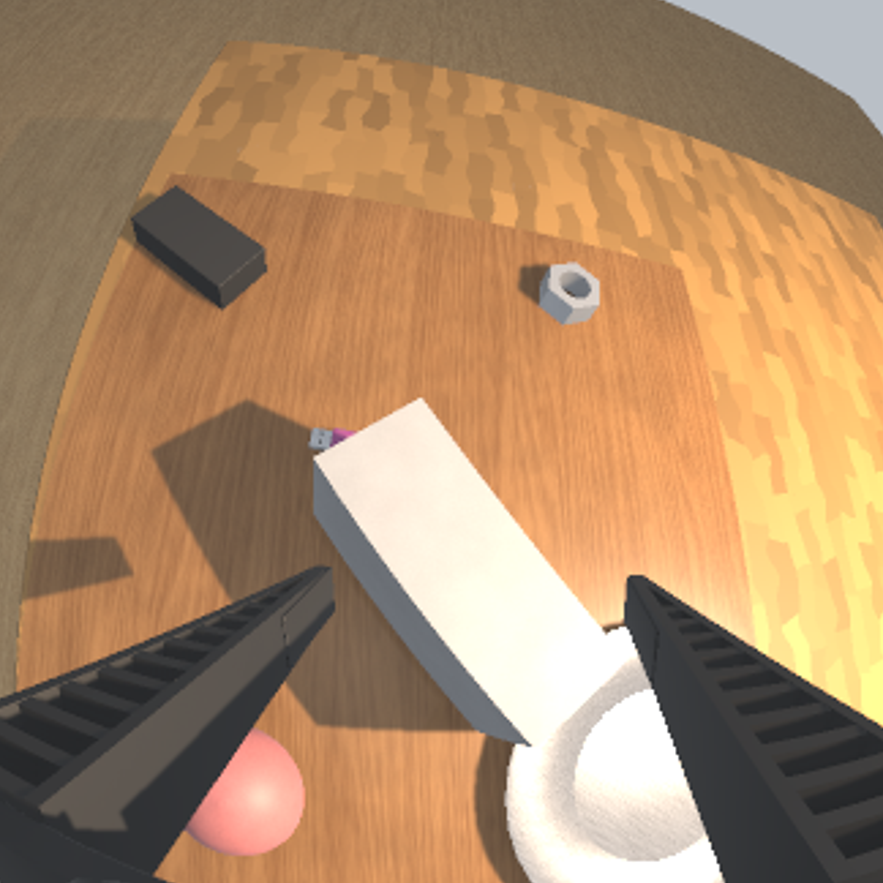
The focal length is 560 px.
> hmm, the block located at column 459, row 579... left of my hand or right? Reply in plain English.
Relative to the end effector, the block located at column 459, row 579 falls on the left.
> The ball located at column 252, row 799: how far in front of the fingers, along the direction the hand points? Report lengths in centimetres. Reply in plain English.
The forward offset of the ball located at column 252, row 799 from the gripper's fingertips along the tool axis is 1.1cm.
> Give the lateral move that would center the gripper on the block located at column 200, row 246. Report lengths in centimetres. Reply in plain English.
The arm's lateral step to align the jaws with the block located at column 200, row 246 is 18.4cm left.
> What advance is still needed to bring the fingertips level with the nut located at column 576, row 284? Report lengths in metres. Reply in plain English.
Moving straight along its axis, the tool tip reaches the level of the nut located at column 576, row 284 after 0.267m.
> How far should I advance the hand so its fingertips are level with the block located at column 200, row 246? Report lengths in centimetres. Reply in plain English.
In the gripper's forward direction, the gap from the tips to the block located at column 200, row 246 measures 16.1cm.
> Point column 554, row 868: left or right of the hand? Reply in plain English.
In the photo, point column 554, row 868 is found to the right of the gripper.
